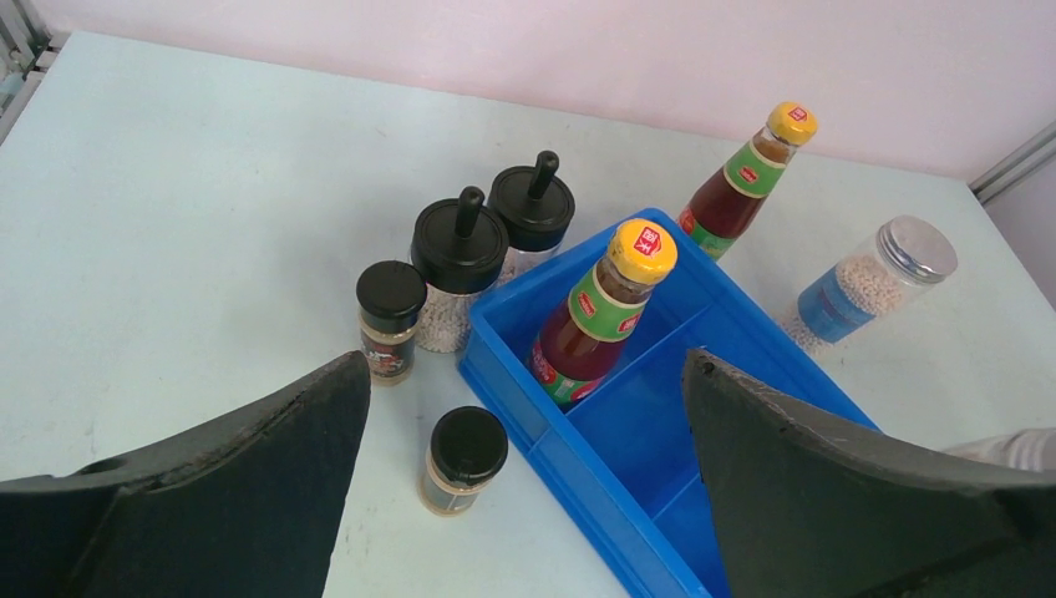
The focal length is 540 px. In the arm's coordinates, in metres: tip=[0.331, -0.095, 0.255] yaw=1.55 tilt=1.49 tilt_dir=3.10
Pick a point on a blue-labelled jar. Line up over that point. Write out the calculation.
Blue-labelled jar: at (903, 261)
Spot straight below the gripper: (432, 537)
Offset right in the picture ≈ 0.315 m
Offset up in the picture ≈ 0.178 m
Picture right, in the arm's axes = (cos(yaw), sin(yaw)) = (cos(1.55), sin(1.55)) = (0.021, 1.000)
Picture up, in the arm's axes = (-sin(yaw), cos(yaw)) = (-1.000, 0.021)
Move = offset right × picture right + offset up × picture up = 0.315 × (0.021, 1.000) + 0.178 × (-1.000, 0.021) = (-0.171, 0.319) m
New position = tip + move = (0.331, -0.095) + (-0.171, 0.319) = (0.160, 0.224) m
Distance to move = √((-0.171)² + 0.319²) = 0.362 m
Lined up to begin with (within 0.02 m)? 0.362 ≥ 0.02, so no
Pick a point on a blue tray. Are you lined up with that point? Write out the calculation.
Blue tray: at (631, 454)
Spot straight below the gripper: (432, 537)
Offset right in the picture ≈ 0.144 m
Offset up in the picture ≈ 0.065 m
Picture right, in the arm's axes = (cos(yaw), sin(yaw)) = (cos(1.55), sin(1.55)) = (0.021, 1.000)
Picture up, in the arm's axes = (-sin(yaw), cos(yaw)) = (-1.000, 0.021)
Move = offset right × picture right + offset up × picture up = 0.144 × (0.021, 1.000) + 0.065 × (-1.000, 0.021) = (-0.062, 0.145) m
New position = tip + move = (0.331, -0.095) + (-0.062, 0.145) = (0.269, 0.050) m
Distance to move = √((-0.062)² + 0.145²) = 0.158 m
Lined up (within 0.02 m)? 0.158 ≥ 0.02, so no
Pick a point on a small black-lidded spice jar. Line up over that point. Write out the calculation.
Small black-lidded spice jar: at (390, 287)
Spot straight below the gripper: (432, 537)
Offset right in the picture ≈ -0.047 m
Offset up in the picture ≈ 0.116 m
Picture right, in the arm's axes = (cos(yaw), sin(yaw)) = (cos(1.55), sin(1.55)) = (0.021, 1.000)
Picture up, in the arm's axes = (-sin(yaw), cos(yaw)) = (-1.000, 0.021)
Move = offset right × picture right + offset up × picture up = -0.047 × (0.021, 1.000) + 0.116 × (-1.000, 0.021) = (-0.117, -0.045) m
New position = tip + move = (0.331, -0.095) + (-0.117, -0.045) = (0.214, -0.140) m
Distance to move = √((-0.117)² + (-0.045)²) = 0.125 m
Lined up to begin with (within 0.02 m)? 0.125 ≥ 0.02, so no
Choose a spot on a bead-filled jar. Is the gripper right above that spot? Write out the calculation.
Bead-filled jar: at (460, 243)
Spot straight below the gripper: (432, 537)
Offset right in the picture ≈ -0.009 m (measured parallel to the ground, though from here the point appears right of the landing spot)
Offset up in the picture ≈ 0.152 m
Picture right, in the arm's axes = (cos(yaw), sin(yaw)) = (cos(1.55), sin(1.55)) = (0.021, 1.000)
Picture up, in the arm's axes = (-sin(yaw), cos(yaw)) = (-1.000, 0.021)
Move = offset right × picture right + offset up × picture up = -0.009 × (0.021, 1.000) + 0.152 × (-1.000, 0.021) = (-0.152, -0.006) m
New position = tip + move = (0.331, -0.095) + (-0.152, -0.006) = (0.179, -0.101) m
Distance to move = √((-0.152)² + (-0.006)²) = 0.152 m
Lined up (within 0.02 m)? 0.152 ≥ 0.02, so no
